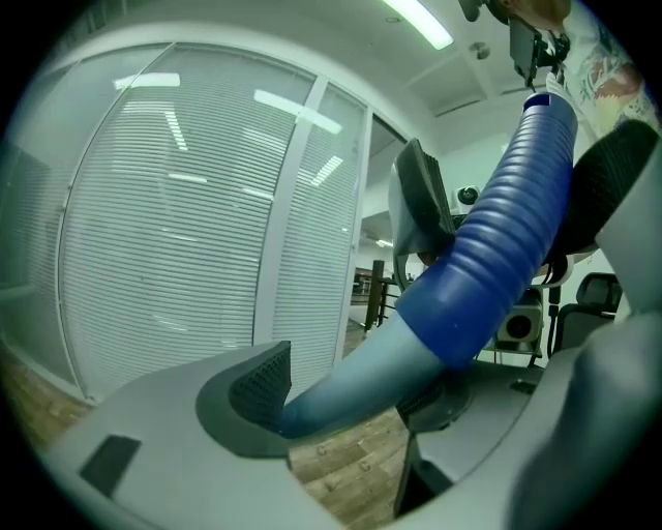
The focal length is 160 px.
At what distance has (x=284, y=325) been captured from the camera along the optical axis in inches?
30.13

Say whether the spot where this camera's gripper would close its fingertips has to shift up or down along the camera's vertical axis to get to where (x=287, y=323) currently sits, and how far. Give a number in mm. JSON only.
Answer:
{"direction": "down", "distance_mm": 255}

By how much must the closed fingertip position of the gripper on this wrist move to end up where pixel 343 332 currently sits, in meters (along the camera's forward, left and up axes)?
(0.831, -0.047, -0.378)

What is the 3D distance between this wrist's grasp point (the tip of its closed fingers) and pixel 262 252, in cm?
69.6

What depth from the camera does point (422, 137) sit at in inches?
53.96

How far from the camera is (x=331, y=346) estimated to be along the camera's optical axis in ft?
3.002

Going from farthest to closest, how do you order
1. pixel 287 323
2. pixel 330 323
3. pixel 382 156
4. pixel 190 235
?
1. pixel 382 156
2. pixel 330 323
3. pixel 287 323
4. pixel 190 235

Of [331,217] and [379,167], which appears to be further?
[379,167]

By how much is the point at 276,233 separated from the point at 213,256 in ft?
1.017

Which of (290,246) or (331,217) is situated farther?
(331,217)

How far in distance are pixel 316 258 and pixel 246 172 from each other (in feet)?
1.853

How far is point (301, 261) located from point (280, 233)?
0.580ft

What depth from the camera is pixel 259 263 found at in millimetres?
695

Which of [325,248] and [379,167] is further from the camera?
[379,167]

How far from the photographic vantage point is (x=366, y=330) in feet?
8.535

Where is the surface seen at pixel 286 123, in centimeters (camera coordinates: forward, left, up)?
(69.6, 28.3, 81.3)

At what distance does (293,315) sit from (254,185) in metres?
0.682

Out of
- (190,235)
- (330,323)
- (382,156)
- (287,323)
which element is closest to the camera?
(190,235)

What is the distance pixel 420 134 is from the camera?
135.3cm

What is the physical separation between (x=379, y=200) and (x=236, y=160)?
2.668 metres

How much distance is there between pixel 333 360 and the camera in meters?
0.923

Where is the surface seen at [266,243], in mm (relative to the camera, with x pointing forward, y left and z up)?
(704, 327, 100)

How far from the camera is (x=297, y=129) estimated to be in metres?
0.730

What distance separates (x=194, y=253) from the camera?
54.8cm

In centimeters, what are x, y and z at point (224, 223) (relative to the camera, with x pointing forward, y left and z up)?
(60.8, 49.7, 18.8)

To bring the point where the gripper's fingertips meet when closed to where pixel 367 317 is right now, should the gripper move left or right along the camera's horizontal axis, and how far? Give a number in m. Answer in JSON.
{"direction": "right", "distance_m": 0.568}

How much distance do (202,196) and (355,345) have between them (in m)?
2.393
